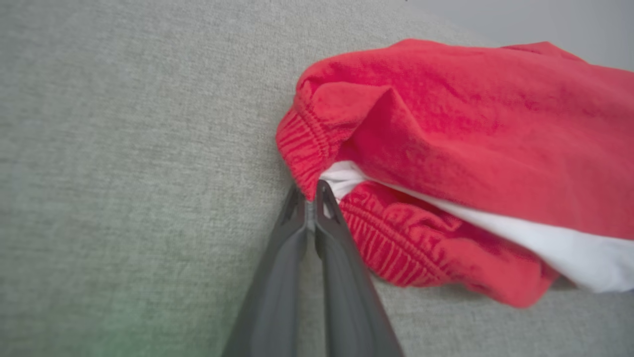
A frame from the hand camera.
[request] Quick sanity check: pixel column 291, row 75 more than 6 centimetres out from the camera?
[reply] Yes.
